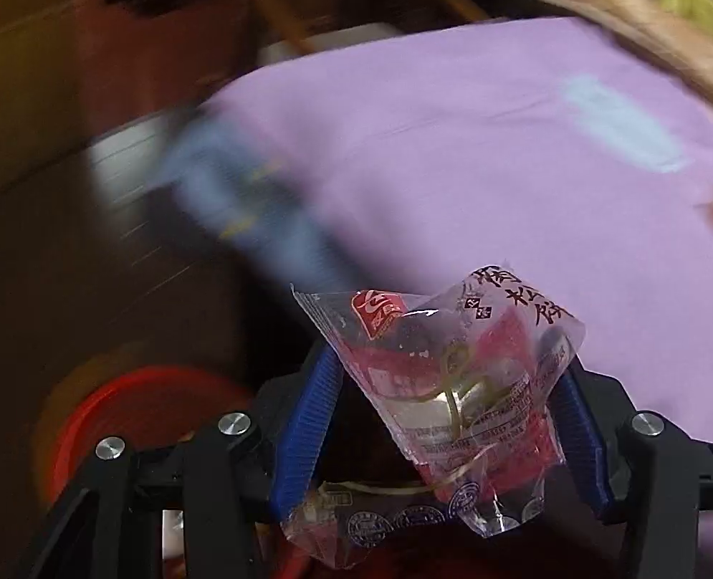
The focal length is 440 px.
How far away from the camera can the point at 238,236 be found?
0.749 feet

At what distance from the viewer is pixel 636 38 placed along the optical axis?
52.7 cm

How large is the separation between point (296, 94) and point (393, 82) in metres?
0.08

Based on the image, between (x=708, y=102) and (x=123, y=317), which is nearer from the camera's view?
(x=708, y=102)

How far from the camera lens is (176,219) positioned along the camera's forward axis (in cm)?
26.6

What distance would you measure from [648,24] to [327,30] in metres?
0.75

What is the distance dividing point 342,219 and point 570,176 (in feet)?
0.57

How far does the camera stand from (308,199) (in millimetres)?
209

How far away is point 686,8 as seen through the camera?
85.5 cm

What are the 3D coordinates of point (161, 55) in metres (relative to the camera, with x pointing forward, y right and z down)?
(1.911, -1.080, -1.144)

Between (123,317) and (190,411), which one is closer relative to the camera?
(190,411)

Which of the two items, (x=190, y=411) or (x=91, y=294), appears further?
(x=91, y=294)

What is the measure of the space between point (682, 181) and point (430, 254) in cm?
29.9

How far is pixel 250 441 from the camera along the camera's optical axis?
0.259ft

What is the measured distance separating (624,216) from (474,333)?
0.738 ft

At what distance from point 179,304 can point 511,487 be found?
1048mm

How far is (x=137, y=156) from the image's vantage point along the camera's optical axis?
1.33 meters

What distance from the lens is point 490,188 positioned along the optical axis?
238mm

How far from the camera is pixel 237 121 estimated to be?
0.23 metres

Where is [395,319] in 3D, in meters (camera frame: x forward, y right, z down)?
(0.112, 0.010, 0.008)

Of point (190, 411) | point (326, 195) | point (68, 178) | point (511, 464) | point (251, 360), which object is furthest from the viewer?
point (68, 178)

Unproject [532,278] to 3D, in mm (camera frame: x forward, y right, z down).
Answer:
(201, 84, -4)

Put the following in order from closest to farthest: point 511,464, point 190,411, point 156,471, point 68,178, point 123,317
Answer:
point 156,471 → point 511,464 → point 190,411 → point 123,317 → point 68,178
